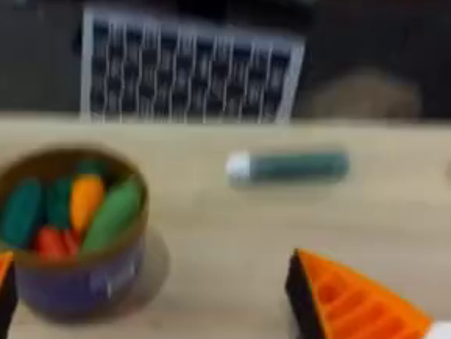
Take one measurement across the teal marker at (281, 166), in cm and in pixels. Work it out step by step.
Real size ≈ 13.1 cm
Opposite edges: (226, 168), (348, 164)
Size in the image = sqrt((348 - 226)^2 + (168 - 164)^2) = 122 px
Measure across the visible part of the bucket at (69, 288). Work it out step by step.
Real size ≈ 15.1 cm
Opposite edges: (37, 151), (113, 302)
Size in the image = sqrt((113 - 37)^2 + (302 - 151)^2) = 169 px
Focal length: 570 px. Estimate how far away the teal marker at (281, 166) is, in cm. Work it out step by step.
Distance from the camera = focal length * real size / size in the image = 570 * 13.1 / 122 = 61.2 cm
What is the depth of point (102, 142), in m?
0.68
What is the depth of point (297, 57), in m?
1.49
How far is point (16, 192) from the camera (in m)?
0.49
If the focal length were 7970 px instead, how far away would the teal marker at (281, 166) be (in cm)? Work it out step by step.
Distance from the camera = focal length * real size / size in the image = 7970 * 13.1 / 122 = 855.8 cm
